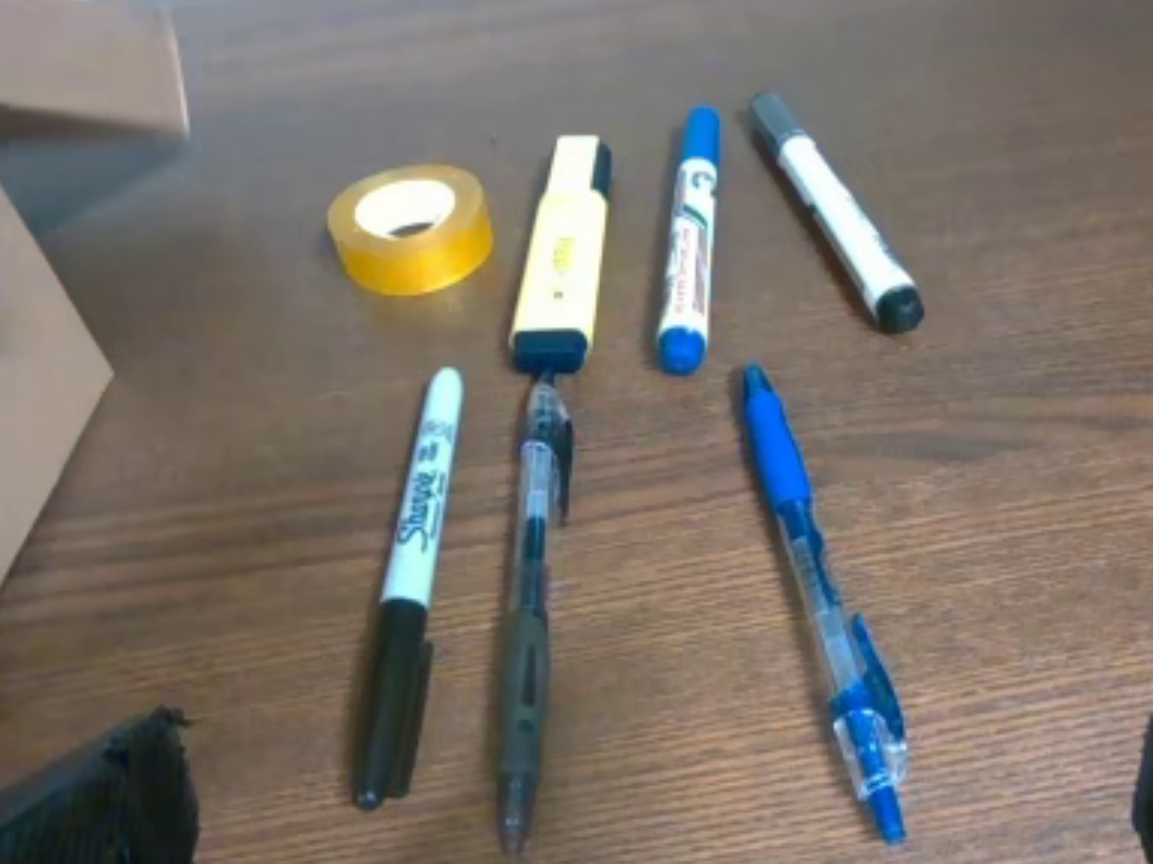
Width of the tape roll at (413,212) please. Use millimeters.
54 mm.
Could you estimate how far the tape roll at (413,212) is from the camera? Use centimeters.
35.7 cm.
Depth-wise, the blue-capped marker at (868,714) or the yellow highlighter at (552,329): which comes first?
The blue-capped marker.
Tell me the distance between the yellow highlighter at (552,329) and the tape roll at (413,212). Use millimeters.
88 mm.
